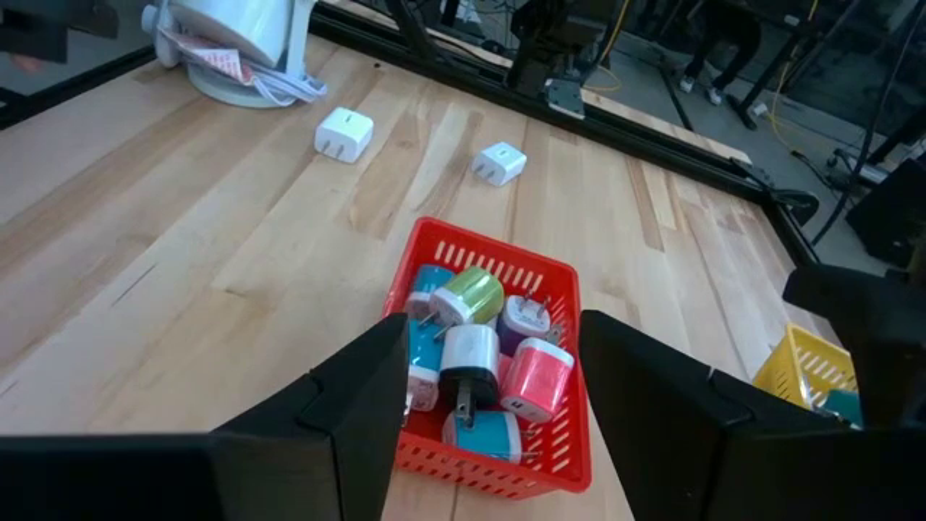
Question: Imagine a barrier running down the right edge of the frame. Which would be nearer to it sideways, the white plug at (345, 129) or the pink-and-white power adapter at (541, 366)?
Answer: the pink-and-white power adapter

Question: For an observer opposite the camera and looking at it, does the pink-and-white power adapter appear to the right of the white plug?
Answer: no

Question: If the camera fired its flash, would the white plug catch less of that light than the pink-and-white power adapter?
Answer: yes

